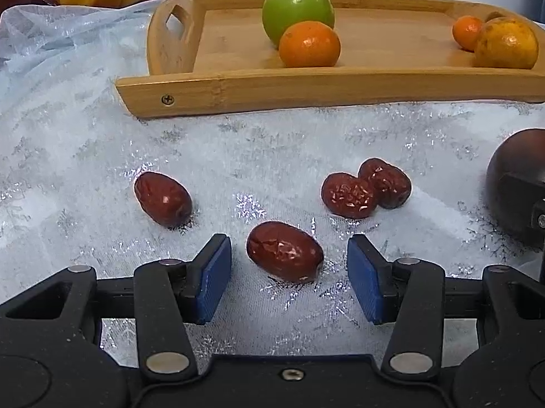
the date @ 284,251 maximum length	3 centimetres.
